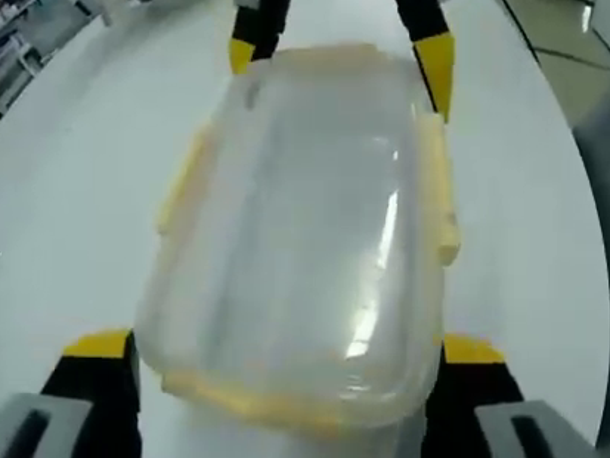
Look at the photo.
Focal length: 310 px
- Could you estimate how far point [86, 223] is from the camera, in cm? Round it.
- Around 24 cm
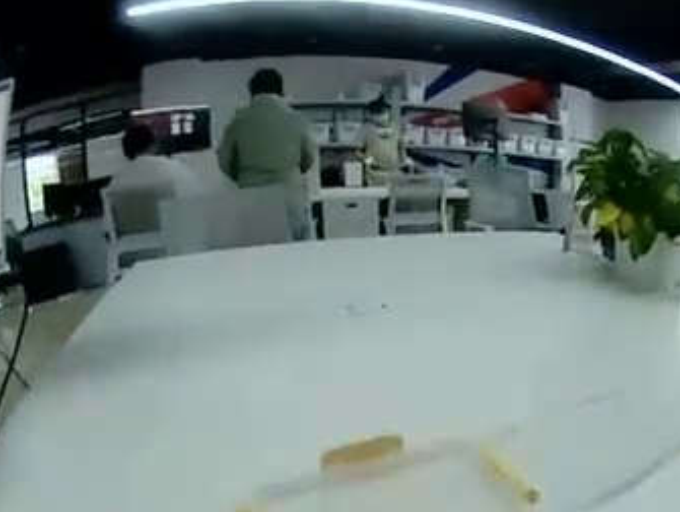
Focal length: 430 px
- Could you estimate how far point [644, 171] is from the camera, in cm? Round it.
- Around 67 cm
